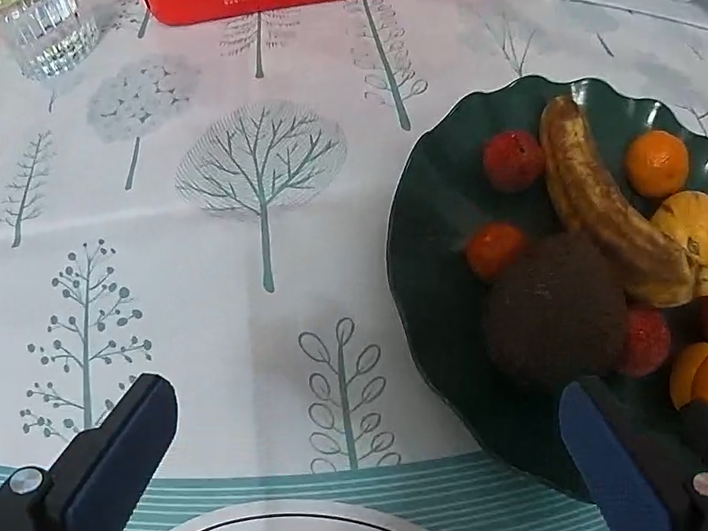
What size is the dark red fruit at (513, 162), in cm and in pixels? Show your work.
True span ≈ 3.1 cm
Edges: (499, 134), (526, 188)
Span in the image = √((526 − 499)² + (188 − 134)²) = 60 px
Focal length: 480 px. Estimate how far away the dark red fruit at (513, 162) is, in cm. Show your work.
Distance = focal length × true span / span in the image = 480 × 3.1 / 60 = 24.8 cm
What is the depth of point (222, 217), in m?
0.25
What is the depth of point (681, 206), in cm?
19.7
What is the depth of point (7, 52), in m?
0.34
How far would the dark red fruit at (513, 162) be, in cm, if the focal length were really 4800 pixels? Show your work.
Distance = focal length × true span / span in the image = 4800 × 3.1 / 60 = 248.0 cm
